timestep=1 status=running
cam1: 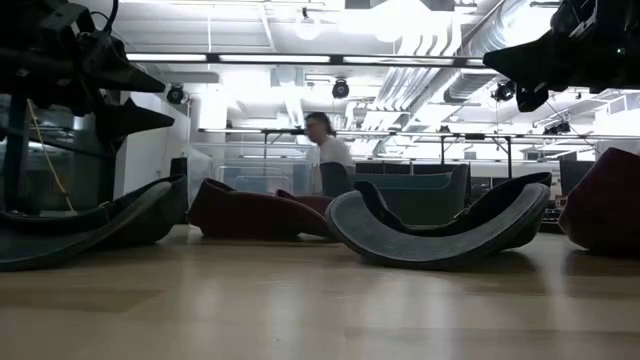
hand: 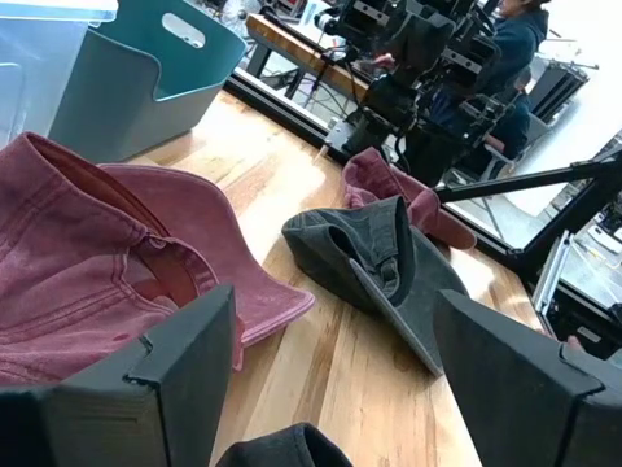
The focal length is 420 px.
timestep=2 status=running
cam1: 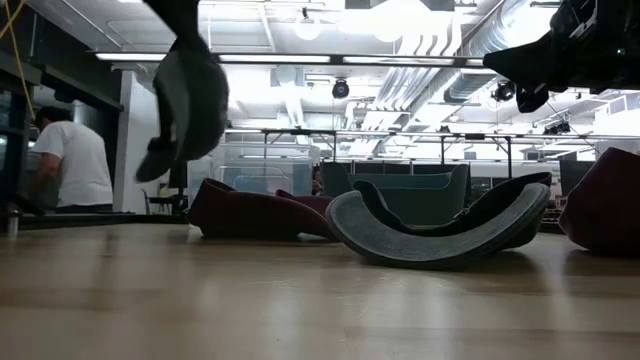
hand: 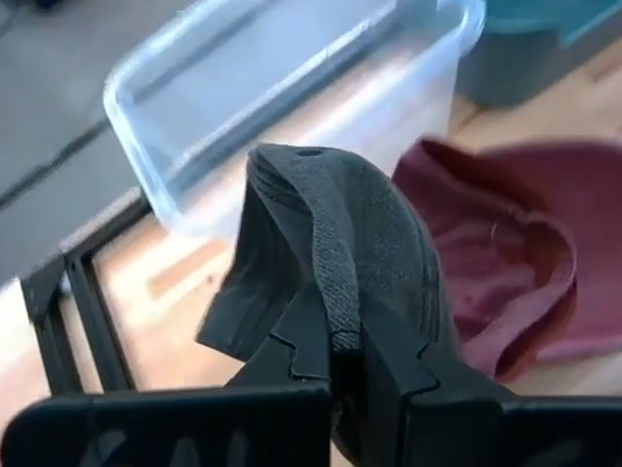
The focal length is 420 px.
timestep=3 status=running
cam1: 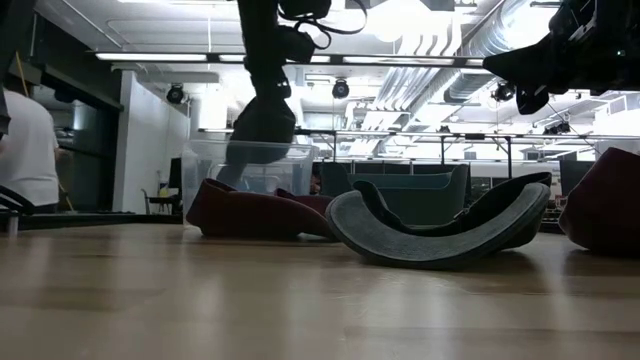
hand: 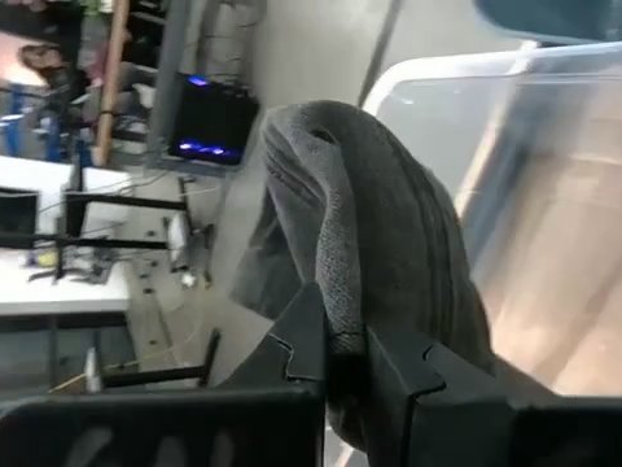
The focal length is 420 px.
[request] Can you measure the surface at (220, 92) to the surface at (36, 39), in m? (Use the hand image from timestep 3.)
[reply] About 1.817 m
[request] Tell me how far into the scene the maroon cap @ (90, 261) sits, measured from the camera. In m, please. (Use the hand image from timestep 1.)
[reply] About 0.268 m
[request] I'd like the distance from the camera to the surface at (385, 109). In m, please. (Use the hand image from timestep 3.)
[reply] About 0.244 m
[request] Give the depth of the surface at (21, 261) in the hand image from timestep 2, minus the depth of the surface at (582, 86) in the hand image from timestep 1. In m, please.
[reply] -1.767 m
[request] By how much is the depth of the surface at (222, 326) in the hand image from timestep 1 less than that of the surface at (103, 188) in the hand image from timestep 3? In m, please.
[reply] 3.025 m
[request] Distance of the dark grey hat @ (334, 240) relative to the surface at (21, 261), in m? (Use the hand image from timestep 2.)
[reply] About 1.937 m
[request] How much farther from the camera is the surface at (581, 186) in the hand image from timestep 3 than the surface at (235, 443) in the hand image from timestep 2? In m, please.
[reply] 0.246 m
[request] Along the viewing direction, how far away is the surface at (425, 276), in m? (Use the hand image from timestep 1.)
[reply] About 0.463 m
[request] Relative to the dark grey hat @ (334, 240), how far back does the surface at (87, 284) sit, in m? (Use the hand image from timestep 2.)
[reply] About 0.347 m
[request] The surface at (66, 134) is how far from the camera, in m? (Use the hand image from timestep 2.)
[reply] About 1.856 m
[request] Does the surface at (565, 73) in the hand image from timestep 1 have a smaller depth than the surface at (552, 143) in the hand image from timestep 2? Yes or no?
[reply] No
